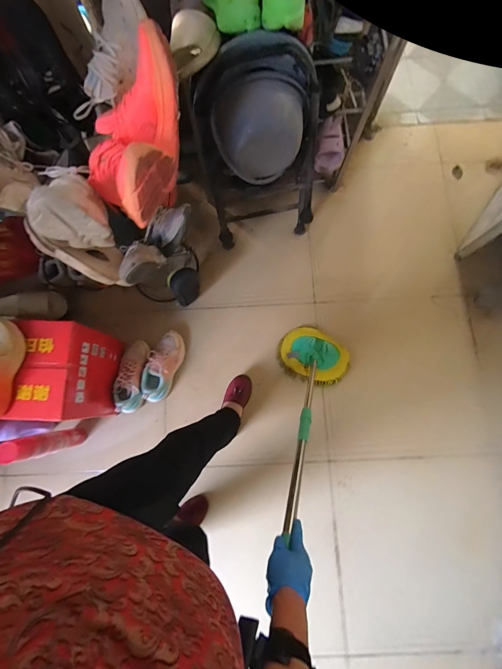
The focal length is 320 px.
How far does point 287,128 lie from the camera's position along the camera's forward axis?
0.827 meters

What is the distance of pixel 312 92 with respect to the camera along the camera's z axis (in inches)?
31.52

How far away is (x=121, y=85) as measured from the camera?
0.622 m

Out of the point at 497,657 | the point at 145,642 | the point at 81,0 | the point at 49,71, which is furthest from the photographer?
the point at 497,657

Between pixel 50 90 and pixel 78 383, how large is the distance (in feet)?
2.256

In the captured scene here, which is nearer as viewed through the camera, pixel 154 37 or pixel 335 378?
pixel 154 37

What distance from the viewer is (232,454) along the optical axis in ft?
3.694

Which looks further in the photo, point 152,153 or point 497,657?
point 497,657

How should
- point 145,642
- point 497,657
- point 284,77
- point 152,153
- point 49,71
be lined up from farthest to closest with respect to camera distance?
point 497,657
point 284,77
point 49,71
point 152,153
point 145,642

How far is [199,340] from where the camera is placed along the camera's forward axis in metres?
1.201

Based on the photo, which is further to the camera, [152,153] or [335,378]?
[335,378]

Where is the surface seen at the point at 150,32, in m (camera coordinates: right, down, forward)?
(-0.165, -0.494, 0.518)

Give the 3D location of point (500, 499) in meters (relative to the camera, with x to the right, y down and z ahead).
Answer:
(0.863, 0.570, 1.096)

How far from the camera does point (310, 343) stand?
1.158 meters

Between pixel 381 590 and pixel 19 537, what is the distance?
4.062 ft

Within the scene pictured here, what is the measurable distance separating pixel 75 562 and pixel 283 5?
0.933m

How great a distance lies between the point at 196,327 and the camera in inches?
47.34

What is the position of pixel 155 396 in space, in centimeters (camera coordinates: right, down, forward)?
(-33.1, 21.6, 110.1)

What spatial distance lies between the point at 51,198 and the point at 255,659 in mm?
692

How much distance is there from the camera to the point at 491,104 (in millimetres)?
1301

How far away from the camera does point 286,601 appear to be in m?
0.452

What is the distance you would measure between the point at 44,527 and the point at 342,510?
41.53 inches

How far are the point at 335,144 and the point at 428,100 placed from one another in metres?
0.625
